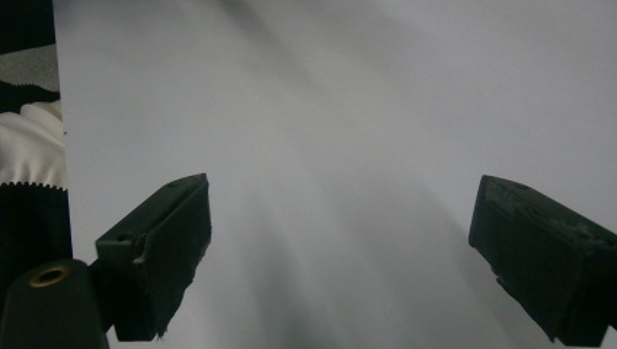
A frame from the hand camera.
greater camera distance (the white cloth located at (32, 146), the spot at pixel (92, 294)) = white cloth located at (32, 146)
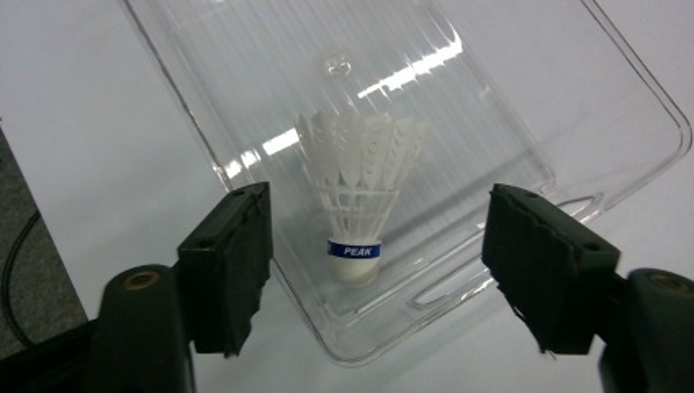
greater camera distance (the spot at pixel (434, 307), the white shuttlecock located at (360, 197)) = spot at pixel (434, 307)
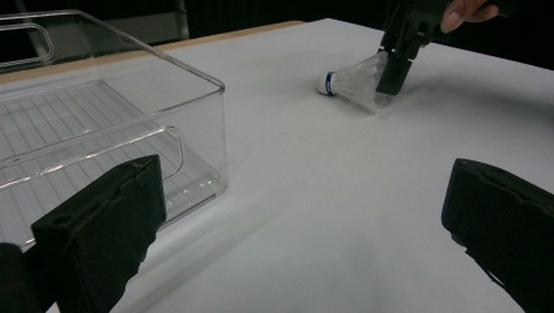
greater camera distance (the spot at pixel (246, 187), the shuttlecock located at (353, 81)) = shuttlecock located at (353, 81)
